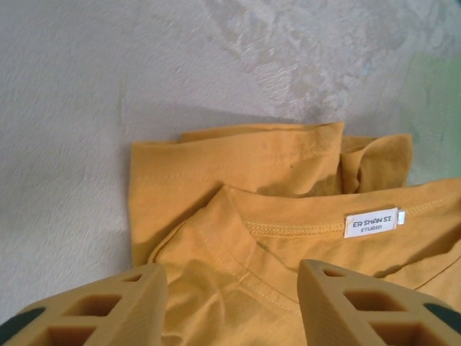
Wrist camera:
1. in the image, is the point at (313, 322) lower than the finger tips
Yes.
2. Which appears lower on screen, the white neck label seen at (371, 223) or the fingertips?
The fingertips are lower in the image.
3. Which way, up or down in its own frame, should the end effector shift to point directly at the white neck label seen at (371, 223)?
Move the gripper down.
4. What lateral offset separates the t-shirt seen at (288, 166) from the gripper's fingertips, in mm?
Just about 37 millimetres right.
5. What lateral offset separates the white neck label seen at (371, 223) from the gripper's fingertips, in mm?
Just about 98 millimetres right.
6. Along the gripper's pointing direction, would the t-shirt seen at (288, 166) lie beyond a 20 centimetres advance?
No.
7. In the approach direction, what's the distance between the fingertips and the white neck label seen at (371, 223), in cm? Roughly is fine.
About 9 centimetres along the axis.
